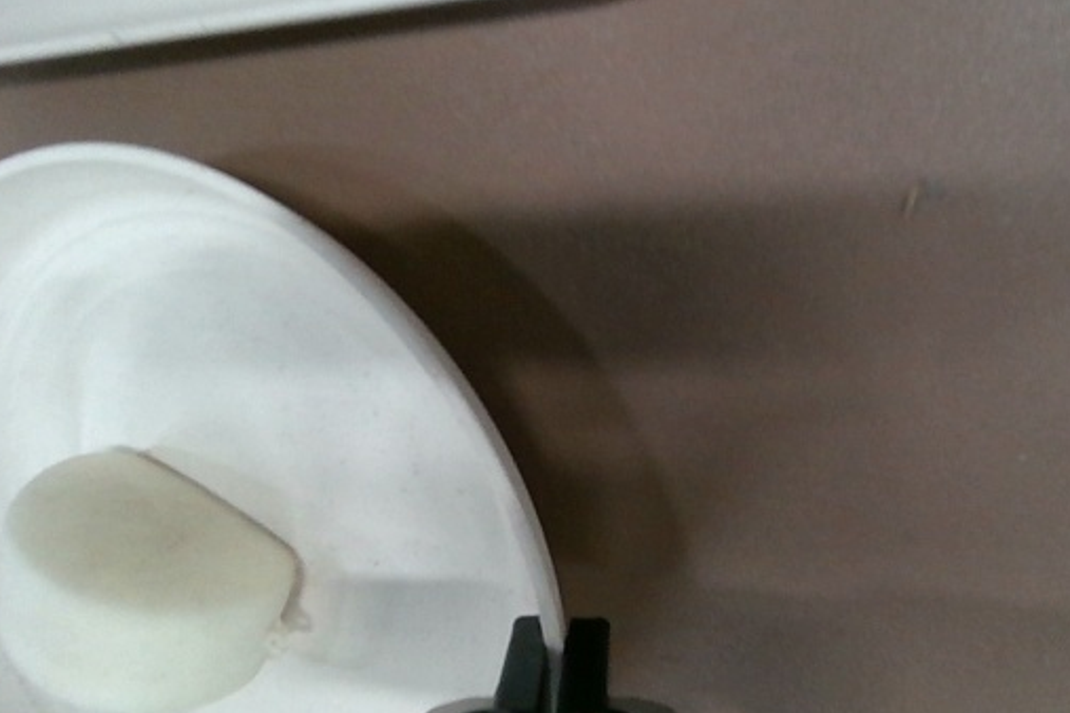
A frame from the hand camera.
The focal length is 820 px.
What's the depth of the bun in this frame? Give it in millimeters.
176 mm
Estimate the bun's real width, not how big it looks in the image. Give it in millimeters.
64 mm
So how far away from us is the plate in this picture? Give it in millimeters.
175 mm
